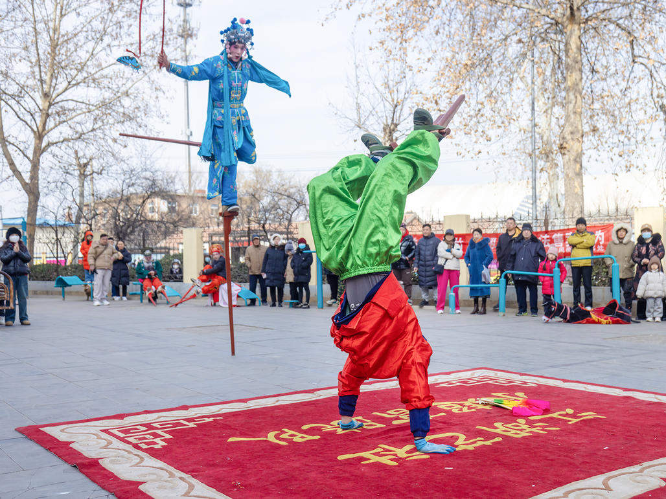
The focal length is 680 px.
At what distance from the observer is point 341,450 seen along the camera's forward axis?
140 inches

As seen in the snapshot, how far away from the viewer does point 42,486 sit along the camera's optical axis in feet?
10.0

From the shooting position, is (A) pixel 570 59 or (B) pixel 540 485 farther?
(A) pixel 570 59

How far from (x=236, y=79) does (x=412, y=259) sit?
22.9 ft

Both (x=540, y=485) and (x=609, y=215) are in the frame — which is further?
(x=609, y=215)

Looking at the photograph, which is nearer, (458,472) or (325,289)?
(458,472)

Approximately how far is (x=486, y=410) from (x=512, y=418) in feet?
0.85

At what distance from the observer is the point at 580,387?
5.21 metres

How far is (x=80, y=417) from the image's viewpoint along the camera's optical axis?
443 cm

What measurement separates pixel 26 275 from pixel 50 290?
44.6 feet

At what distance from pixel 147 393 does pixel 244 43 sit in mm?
3613

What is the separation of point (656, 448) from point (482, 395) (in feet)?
5.12

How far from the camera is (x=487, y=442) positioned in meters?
3.68

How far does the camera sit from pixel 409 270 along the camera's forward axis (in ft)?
43.6

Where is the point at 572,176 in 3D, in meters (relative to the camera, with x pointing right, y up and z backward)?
(6.14, 1.88, -17.46)

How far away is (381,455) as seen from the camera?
3.47 m

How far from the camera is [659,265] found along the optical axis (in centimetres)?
1038

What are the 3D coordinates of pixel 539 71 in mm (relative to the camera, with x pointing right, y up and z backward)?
(6212, 5364, -20473)

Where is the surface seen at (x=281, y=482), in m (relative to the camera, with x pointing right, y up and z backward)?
(-0.23, -1.04, -3.03)

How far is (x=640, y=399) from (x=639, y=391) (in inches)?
11.0

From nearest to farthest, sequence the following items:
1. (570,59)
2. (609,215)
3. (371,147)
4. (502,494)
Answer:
(502,494)
(371,147)
(609,215)
(570,59)

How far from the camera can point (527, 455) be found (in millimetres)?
3408

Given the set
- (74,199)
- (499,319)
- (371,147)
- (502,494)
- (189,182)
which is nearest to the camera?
(502,494)
